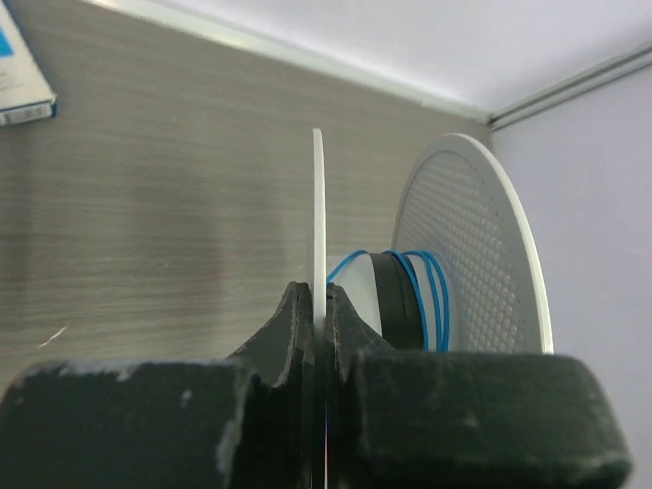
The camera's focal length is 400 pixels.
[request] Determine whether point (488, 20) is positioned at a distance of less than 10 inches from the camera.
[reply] no
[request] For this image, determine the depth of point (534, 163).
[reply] about 28.8 inches
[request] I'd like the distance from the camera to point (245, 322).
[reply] about 17.2 inches
